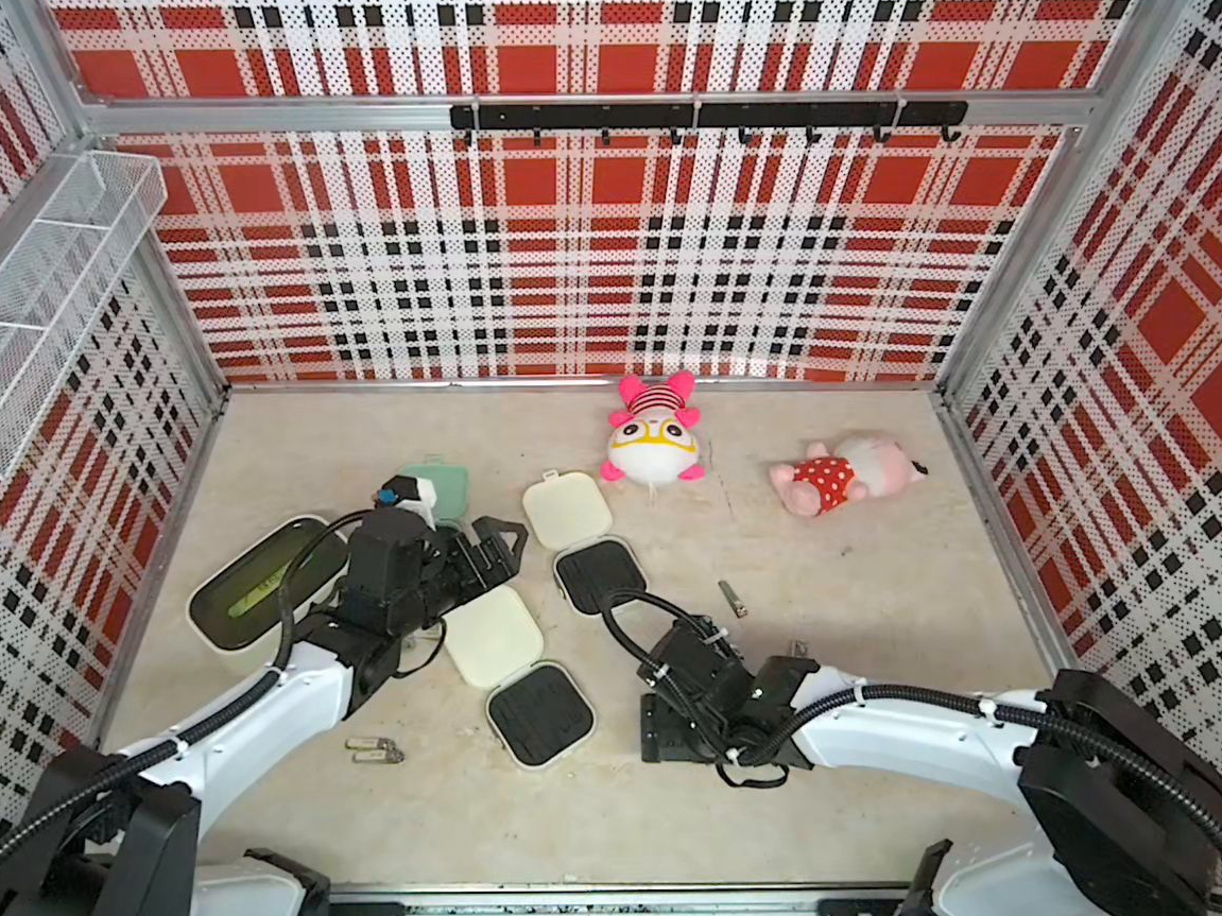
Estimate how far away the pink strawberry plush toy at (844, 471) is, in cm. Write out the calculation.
Real size ≈ 18.8 cm
Edges: (781, 492), (907, 450)
Apparent size = √((907 − 781)² + (492 − 450)²) = 133 px
Focal length ≈ 780 px
Depth = focal length × real size ÷ apparent size = 780 × 18.8 ÷ 133 = 110.3 cm
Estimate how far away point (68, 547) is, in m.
0.913
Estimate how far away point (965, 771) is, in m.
0.500
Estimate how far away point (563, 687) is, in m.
0.910
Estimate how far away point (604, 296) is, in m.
1.164
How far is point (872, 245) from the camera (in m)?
1.093
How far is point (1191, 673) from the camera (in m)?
0.822
